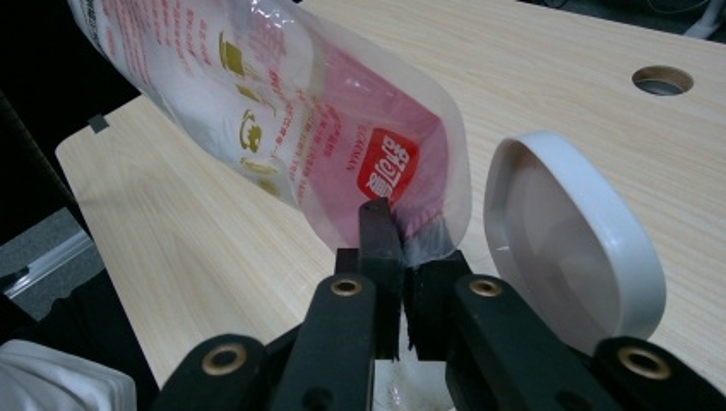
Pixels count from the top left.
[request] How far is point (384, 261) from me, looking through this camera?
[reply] 0.081 meters
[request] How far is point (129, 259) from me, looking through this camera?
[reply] 0.362 meters
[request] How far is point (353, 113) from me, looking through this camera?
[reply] 0.121 meters
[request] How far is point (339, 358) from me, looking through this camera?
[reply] 0.054 meters
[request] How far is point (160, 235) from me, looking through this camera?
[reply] 0.373 meters
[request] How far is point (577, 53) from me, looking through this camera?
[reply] 0.418 meters
